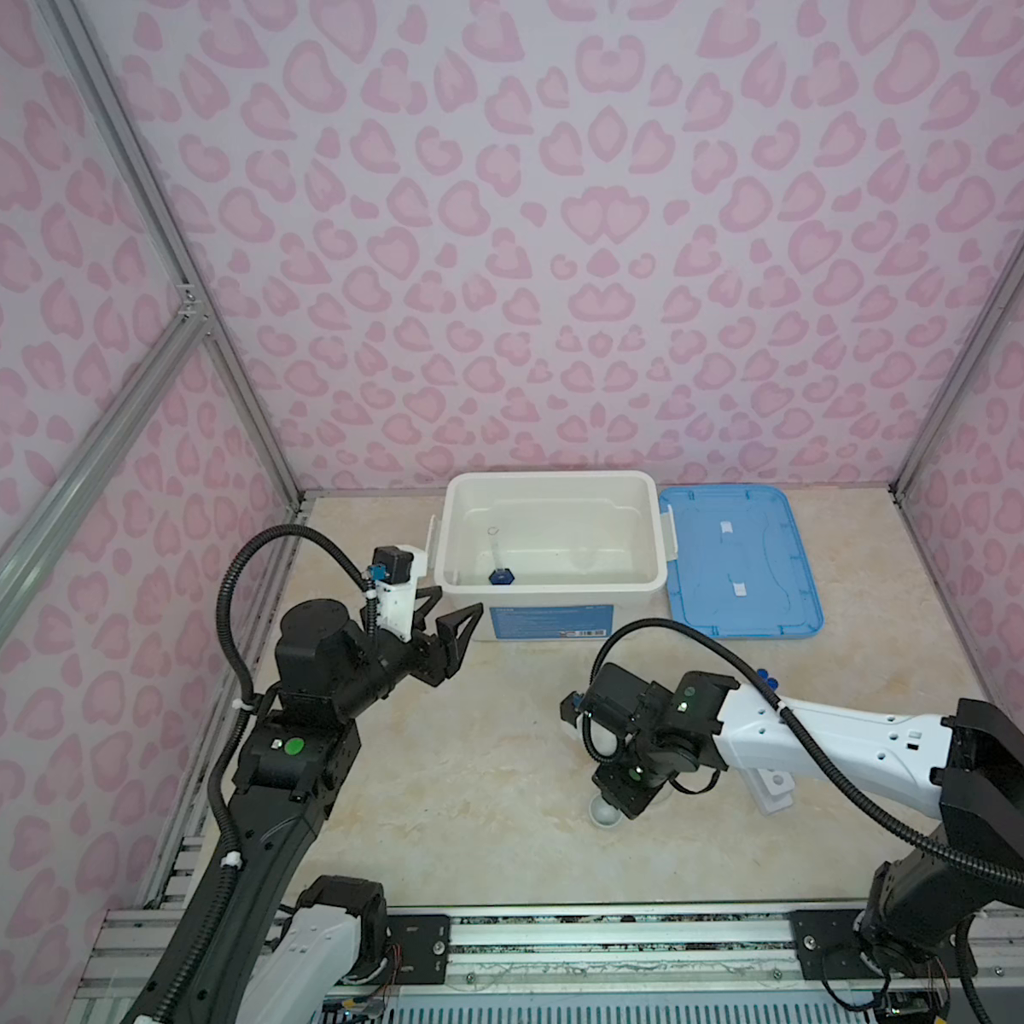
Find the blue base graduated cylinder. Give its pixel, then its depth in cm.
(500, 576), 108.9 cm
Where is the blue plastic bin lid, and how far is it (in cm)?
(741, 568), 110.6 cm
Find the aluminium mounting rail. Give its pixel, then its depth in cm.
(546, 957), 74.9 cm
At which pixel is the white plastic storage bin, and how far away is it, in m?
(555, 555), 1.125 m
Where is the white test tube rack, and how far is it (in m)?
(774, 788), 0.826 m
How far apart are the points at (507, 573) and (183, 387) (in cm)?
56.2
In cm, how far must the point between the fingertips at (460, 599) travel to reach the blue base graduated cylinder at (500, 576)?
35.7
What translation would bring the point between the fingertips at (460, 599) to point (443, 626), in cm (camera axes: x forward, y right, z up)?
-8.6, -0.3, -2.0
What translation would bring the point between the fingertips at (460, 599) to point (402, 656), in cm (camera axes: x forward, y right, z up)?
-9.6, -4.2, -4.9
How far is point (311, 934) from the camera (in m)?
0.597
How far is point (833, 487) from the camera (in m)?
1.247
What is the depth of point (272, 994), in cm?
52.2
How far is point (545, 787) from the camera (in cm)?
87.4
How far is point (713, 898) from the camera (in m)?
0.791
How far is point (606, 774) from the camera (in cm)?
71.1
